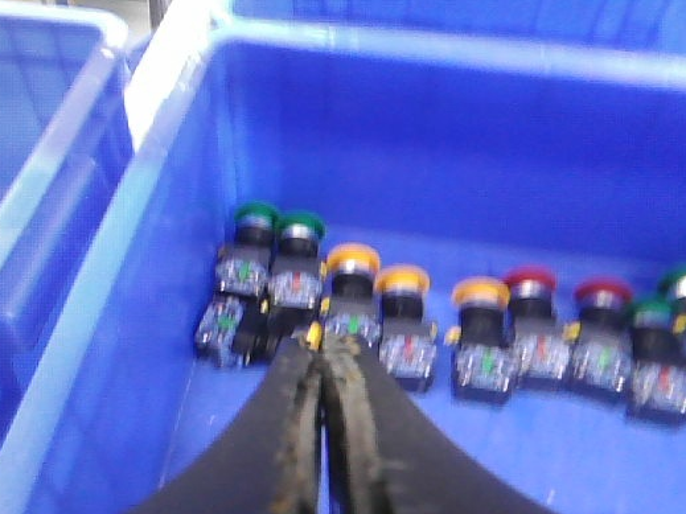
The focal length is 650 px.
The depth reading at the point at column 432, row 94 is 0.404 m.
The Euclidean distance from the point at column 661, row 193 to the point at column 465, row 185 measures 0.130 m.
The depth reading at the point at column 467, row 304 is 0.439 m.
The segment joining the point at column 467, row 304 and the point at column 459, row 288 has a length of 0.013 m.
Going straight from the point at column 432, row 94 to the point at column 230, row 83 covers 0.128 m.
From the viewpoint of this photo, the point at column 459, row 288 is 0.446 m away.
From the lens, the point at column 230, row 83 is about 0.405 m away.
